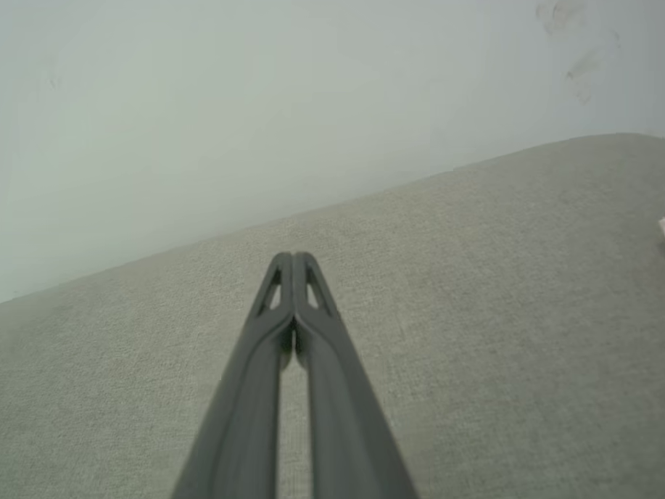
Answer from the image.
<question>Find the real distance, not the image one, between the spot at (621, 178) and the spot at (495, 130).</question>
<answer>approx. 28.5 cm</answer>
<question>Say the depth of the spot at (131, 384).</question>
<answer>approx. 25.5 cm</answer>
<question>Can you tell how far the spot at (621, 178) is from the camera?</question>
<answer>approx. 32.5 cm</answer>
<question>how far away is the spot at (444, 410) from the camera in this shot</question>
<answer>approx. 19.1 cm</answer>
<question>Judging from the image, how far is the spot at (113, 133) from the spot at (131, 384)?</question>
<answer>approx. 44.9 cm</answer>
